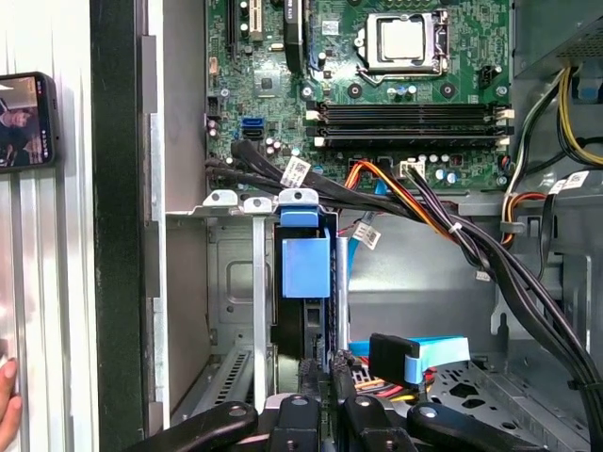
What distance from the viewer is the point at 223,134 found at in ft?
0.988

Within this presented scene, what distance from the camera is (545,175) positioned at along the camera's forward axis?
307 mm

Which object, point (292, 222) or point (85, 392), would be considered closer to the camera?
point (292, 222)

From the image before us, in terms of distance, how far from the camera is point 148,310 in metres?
0.153

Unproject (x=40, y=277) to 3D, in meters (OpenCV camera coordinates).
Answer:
(-0.231, 0.041, 0.328)

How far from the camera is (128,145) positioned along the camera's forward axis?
0.147 metres

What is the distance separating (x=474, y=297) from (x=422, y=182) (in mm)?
128

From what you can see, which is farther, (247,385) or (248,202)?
(247,385)

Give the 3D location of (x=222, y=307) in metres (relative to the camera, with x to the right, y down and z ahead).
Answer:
(-0.066, 0.065, 0.318)

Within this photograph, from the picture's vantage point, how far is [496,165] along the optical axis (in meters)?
0.300

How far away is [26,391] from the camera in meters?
0.332

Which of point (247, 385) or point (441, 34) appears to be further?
point (441, 34)

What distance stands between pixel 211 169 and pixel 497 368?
0.926 feet

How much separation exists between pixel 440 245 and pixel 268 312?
0.666ft

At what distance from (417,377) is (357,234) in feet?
0.519

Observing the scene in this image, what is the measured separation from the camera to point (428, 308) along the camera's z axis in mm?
321

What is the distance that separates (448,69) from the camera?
0.975 ft

